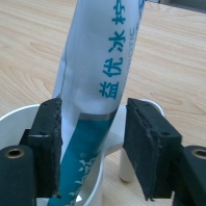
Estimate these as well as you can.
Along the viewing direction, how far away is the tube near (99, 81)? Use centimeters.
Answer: About 9.3 cm
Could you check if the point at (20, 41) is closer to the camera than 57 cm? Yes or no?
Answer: Yes
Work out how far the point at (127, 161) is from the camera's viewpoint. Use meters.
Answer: About 0.179 m
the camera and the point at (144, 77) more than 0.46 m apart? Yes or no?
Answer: No
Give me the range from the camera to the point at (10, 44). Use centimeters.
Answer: About 33.7 cm
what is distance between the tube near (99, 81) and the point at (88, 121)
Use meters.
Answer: About 0.017 m
